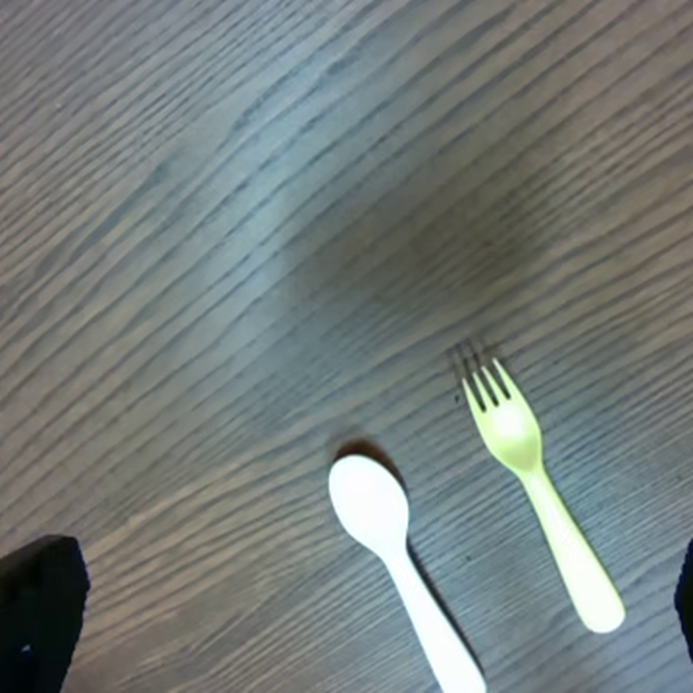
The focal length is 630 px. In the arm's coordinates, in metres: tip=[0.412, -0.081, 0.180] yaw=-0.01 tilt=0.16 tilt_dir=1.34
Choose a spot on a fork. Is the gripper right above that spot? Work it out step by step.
Fork: at (499, 405)
Where the gripper would land: (359, 309)
Offset right in the image ≈ 0.062 m
Offset up in the image ≈ -0.043 m
Image right, in the arm's axes = (cos(yaw), sin(yaw)) = (cos(-0.01), sin(-0.01)) = (1.000, -0.010)
Image up, in the arm's axes = (-sin(yaw), cos(yaw)) = (0.010, 1.000)
Move = offset right × image right + offset up × image up = 0.062 × (1.000, -0.010) + (-0.043) × (0.010, 1.000) = (0.062, -0.044) m
Target = tip + move = (0.412, -0.081) + (0.062, -0.044) = (0.474, -0.125) m
Distance to move = √(0.062² + (-0.044)²) = 0.076 m
Lined up (within 0.02 m)? 0.076 ≥ 0.02, so no
